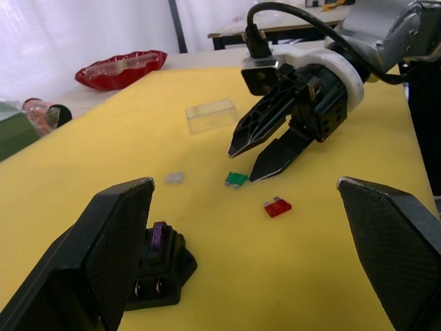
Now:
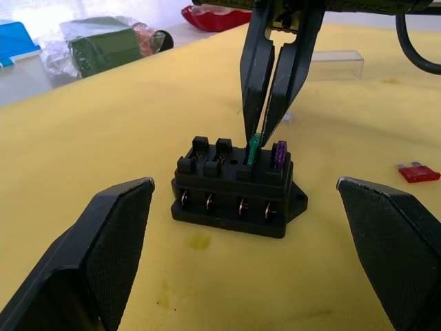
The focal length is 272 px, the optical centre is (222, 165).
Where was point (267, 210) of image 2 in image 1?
[157, 286]
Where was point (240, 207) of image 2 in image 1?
[136, 290]
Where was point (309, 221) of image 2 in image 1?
[199, 278]
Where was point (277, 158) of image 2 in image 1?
[154, 241]
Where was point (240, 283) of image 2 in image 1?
out of view
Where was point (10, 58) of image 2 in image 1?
out of view
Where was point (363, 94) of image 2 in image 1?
hidden
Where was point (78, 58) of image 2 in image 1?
out of view
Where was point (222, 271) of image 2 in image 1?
out of view
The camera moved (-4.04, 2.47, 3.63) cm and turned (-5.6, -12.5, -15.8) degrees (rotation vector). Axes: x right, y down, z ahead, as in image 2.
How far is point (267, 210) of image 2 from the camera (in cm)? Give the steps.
Match in image 1: (157, 286)
Lens distortion: small
Corrected for the turn = (157, 286) rotated by (5.6, 12.5, 15.8) degrees = (193, 239)
Disparity in x = 193 − 267 = -74 px
Pixels from centre = 193 − 222 = -29 px
Depth = (focal length × move right − pixels from centre × move ahead) / disparity = (272 × (-4.04) − (-29) × 3.63) / (-74) = (-1098.88 − (-105.27)) / (-74) = -993.61 / (-74) = 13.4 cm
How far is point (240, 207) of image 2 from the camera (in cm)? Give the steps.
Match in image 1: (136, 290)
Lens distortion: small
Corrected for the turn = (136, 290) rotated by (5.6, 12.5, 15.8) degrees = (175, 236)
Disparity in x = 175 − 240 = -65 px
Pixels from centre = 175 − 222 = -47 px
Depth = (focal length × move right − pixels from centre × move ahead) / disparity = (272 × (-4.04) − (-47) × 3.63) / (-65) = (-1098.88 − (-170.61)) / (-65) = -928.27 / (-65) = 14.3 cm
